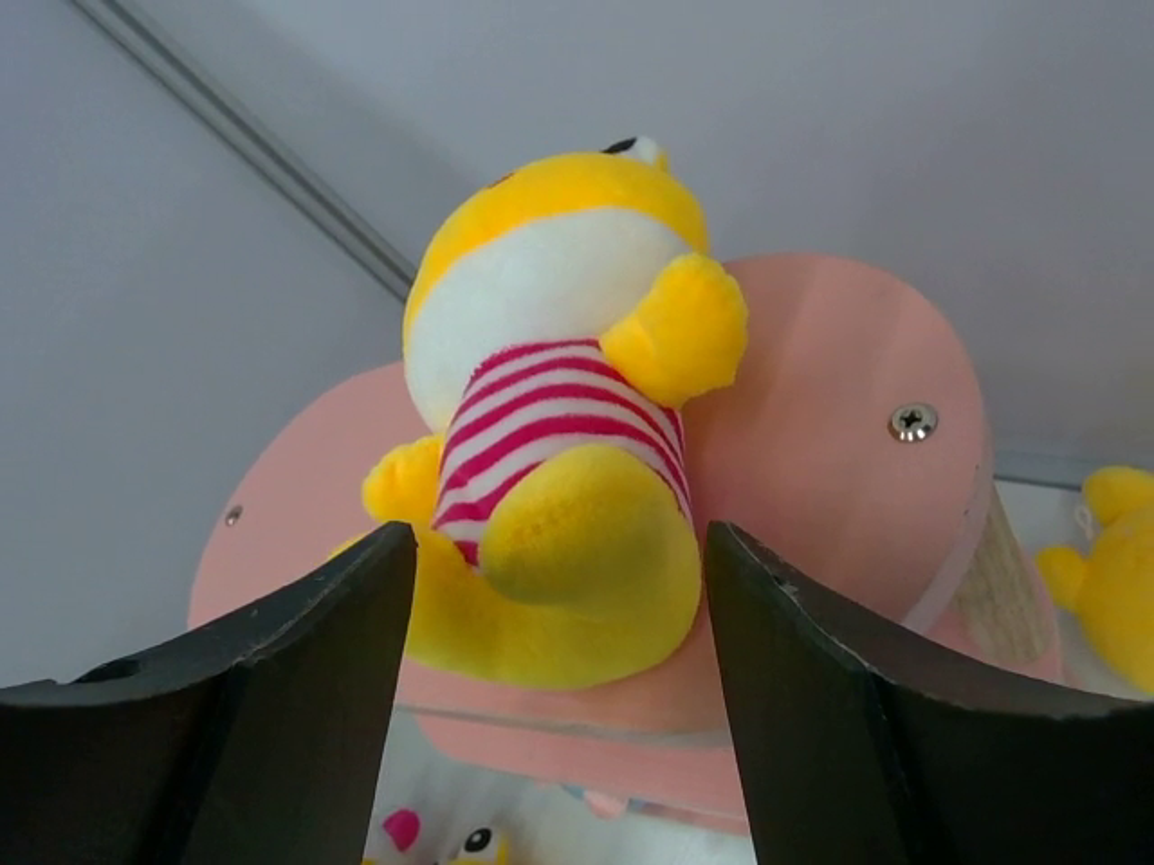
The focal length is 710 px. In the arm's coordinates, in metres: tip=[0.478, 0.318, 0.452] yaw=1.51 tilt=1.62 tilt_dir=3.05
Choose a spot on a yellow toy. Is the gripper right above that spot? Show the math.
Yellow toy: pixel (543, 415)
Where the gripper would land: (559, 534)
Offset right in the picture ≈ 0.001 m
Offset up in the picture ≈ 0.026 m
Picture right, in the arm's axes = (cos(yaw), sin(yaw)) = (cos(1.51), sin(1.51)) = (0.061, 0.998)
Picture up, in the arm's axes = (-sin(yaw), cos(yaw)) = (-0.998, 0.061)
Move = offset right * picture right + offset up * picture up = 0.001 * (0.061, 0.998) + 0.026 * (-0.998, 0.061) = (-0.026, 0.003) m
Goal = tip + move = (0.478, 0.318) + (-0.026, 0.003) = (0.452, 0.321) m
Length of the move = sqrt((-0.026)^2 + 0.003^2) = 0.026 m
Lined up (within 0.02 m)? 0.026 >= 0.02, so no
